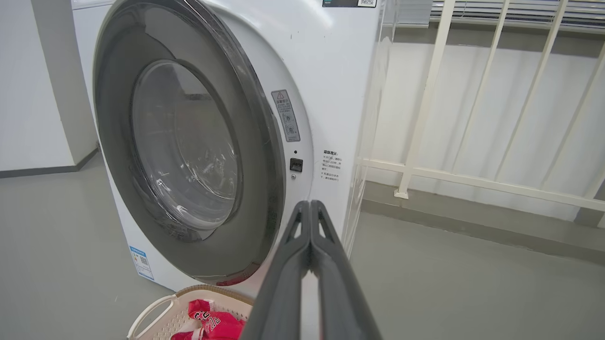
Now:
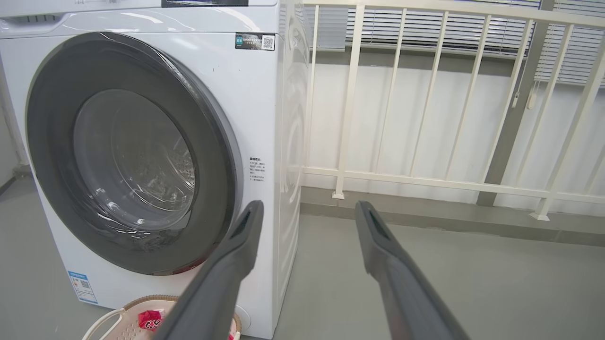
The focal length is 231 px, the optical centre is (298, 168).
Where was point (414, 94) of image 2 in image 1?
[512, 81]
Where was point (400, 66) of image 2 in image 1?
[498, 46]
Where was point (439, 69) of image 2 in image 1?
[552, 51]
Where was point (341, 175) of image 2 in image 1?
[408, 172]
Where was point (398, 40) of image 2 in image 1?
[501, 14]
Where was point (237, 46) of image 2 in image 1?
[325, 3]
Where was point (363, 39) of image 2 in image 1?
[454, 13]
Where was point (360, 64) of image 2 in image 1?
[447, 43]
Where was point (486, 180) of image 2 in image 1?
[596, 195]
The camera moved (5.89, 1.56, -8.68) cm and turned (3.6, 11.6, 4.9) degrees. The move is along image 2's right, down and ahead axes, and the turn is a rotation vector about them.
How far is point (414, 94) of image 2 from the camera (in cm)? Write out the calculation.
Same point in image 1: (512, 81)
Lens distortion: too large to triangulate
Estimated depth ≈ 119.1 cm
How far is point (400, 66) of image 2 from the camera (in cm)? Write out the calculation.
Same point in image 1: (498, 46)
Lens distortion: too large to triangulate
Estimated depth ≈ 116.4 cm
